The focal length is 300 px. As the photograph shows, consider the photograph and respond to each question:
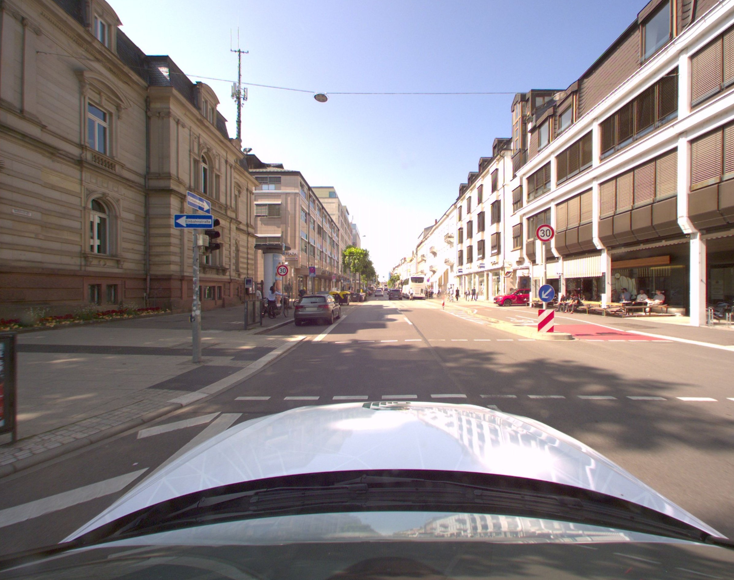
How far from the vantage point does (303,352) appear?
764cm

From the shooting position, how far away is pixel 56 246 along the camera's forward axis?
12.4 metres

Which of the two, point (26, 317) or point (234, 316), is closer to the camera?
point (26, 317)

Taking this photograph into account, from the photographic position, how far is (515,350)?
23.7ft

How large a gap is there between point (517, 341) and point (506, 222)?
74.7 feet

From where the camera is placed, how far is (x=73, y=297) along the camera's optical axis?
1293 centimetres

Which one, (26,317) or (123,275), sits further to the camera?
(123,275)

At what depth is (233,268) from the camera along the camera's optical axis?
23.7 metres

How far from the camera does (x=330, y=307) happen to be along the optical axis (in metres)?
13.7

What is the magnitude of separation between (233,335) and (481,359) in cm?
796

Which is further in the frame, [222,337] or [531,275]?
[531,275]

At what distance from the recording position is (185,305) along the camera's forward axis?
1771 centimetres

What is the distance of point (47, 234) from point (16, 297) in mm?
2627

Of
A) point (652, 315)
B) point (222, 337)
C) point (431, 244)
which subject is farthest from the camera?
point (431, 244)

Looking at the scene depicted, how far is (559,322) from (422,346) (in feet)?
29.4

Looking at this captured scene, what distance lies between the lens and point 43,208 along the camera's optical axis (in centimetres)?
1192

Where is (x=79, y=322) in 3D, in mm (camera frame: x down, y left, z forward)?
(1208, 10701, 11698)

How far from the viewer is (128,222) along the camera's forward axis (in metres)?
15.7

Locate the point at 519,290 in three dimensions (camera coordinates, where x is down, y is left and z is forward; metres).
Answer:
(0.06, -13.57, 25.49)

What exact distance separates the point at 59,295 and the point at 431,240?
6382cm

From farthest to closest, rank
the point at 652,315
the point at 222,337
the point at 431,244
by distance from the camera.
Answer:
the point at 431,244 → the point at 652,315 → the point at 222,337

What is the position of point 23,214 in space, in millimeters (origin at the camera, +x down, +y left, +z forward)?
(-2654, 12125, 11185)

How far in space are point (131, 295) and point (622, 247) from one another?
1002 inches
